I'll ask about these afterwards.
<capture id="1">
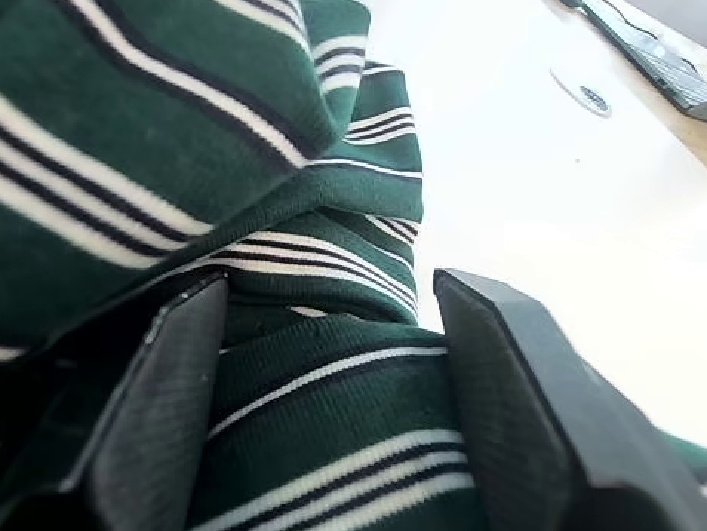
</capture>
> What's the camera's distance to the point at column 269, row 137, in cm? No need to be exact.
Roughly 8 centimeters
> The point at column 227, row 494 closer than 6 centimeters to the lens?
No
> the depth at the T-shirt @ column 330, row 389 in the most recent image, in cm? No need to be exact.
Roughly 8 centimeters
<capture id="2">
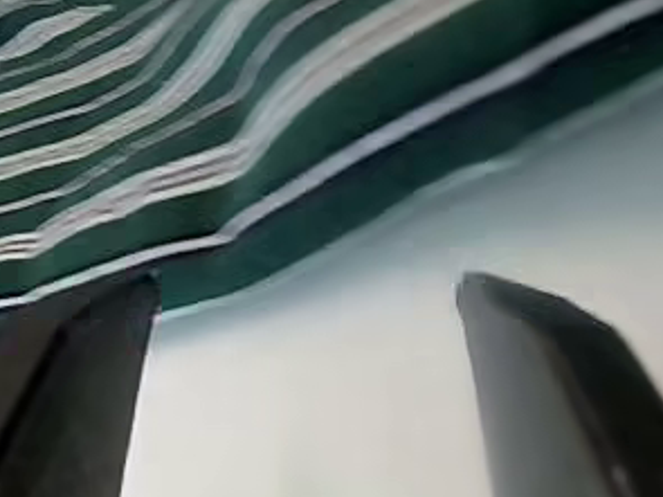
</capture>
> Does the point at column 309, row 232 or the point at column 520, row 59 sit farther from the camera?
The point at column 309, row 232
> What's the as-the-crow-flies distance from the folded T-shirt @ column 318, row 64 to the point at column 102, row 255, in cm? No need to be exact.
Roughly 8 centimeters
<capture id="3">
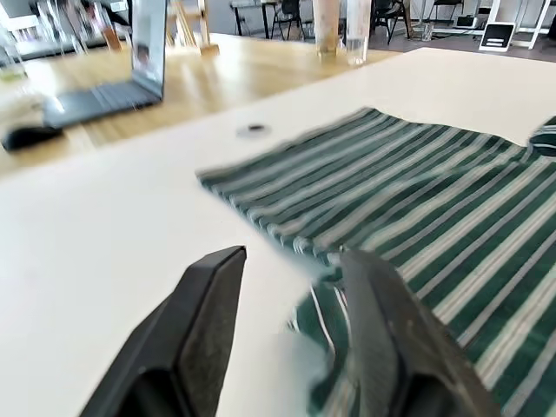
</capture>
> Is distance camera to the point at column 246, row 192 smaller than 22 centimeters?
No
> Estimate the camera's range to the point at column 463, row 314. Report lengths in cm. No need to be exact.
Roughly 17 centimeters
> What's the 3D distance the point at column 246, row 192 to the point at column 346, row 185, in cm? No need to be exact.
Roughly 11 centimeters
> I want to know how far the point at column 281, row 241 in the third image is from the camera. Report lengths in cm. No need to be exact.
Roughly 23 centimeters
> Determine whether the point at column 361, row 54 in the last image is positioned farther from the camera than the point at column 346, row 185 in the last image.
Yes
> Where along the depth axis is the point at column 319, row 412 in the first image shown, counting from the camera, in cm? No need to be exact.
Roughly 8 centimeters
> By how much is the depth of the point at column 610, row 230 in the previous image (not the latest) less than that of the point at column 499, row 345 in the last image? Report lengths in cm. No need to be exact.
3 centimeters
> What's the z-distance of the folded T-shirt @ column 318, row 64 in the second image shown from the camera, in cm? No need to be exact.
Roughly 15 centimeters
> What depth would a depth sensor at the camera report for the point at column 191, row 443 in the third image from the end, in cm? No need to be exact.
Roughly 7 centimeters
